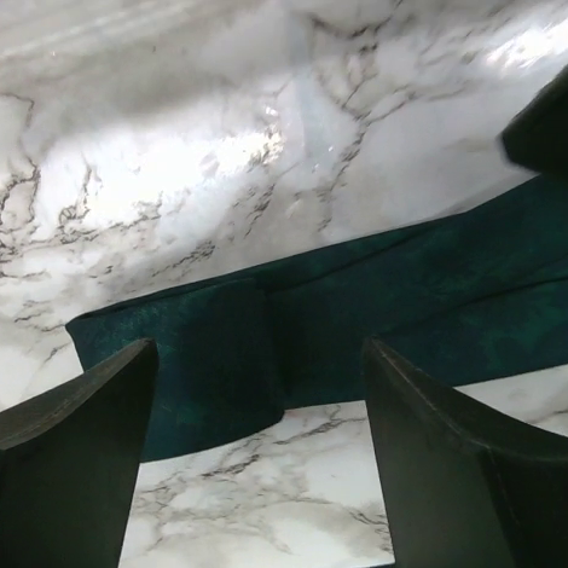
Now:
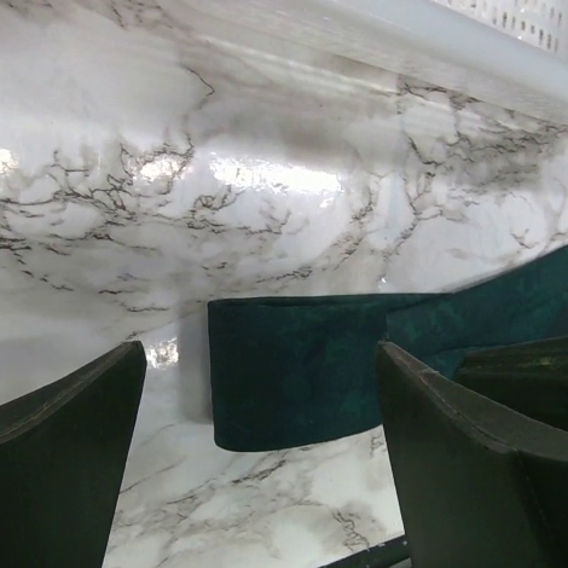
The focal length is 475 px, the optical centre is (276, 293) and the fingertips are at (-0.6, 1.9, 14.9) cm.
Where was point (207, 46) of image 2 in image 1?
[10, 61]
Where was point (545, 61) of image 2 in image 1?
out of view
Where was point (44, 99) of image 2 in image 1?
out of view
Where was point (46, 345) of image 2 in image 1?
out of view
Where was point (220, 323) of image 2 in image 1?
[81, 337]
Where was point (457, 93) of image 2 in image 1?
out of view
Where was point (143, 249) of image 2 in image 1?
[33, 276]
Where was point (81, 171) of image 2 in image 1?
out of view
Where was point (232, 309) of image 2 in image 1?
[87, 322]
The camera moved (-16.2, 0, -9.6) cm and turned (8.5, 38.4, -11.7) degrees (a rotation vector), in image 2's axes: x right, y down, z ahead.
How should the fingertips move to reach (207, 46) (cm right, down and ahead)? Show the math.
In image 1: (10, 61)
Lens distortion: small
With the camera's turn undone = (10, 61) rotated by (-8.5, -38.4, 11.7) degrees = (-599, -180)
Shift in x = -599 - 207 = -806 px
Pixels from centre = -599 - 276 = -875 px
Depth = (focal length · move right - pixels from centre · move ahead) / shift = (475 · (-16.2) - (-875) · (-9.6)) / (-806) = (-7695 - 8400) / (-806) = -16095 / (-806) = 20.0 cm
Right of the camera = (x - centre x) · depth / focal length = (207 - 276) · 20.0 / 475 = -2.9 cm
Down from the camera = (y - centre y) · depth / focal length = (46 - 293) · 20.0 / 475 = -10.4 cm
Offset = (right, down, depth) - fingertips = (-2.9, -10.4, 20.0) - (-0.6, 1.9, 14.9) = (-2.3, -12.3, 5.1) cm
If I closed now, would that point be between the fingertips? no
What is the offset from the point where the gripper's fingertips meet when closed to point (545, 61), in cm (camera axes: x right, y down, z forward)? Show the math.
In image 1: out of view, so can't triangulate
Depth ≈ 14.5 cm
Right of the camera = (x - centre x) · depth / focal length = (545 - 276) · 14.5 / 475 = 8.2 cm
Down from the camera = (y - centre y) · depth / focal length = (61 - 293) · 14.5 / 475 = -7.1 cm
Offset = (right, down, depth) - fingertips = (8.2, -7.1, 14.5) - (-0.6, 1.9, 14.9) = (8.8, -9.0, -0.4) cm
If I closed now, would that point be between the fingertips? no
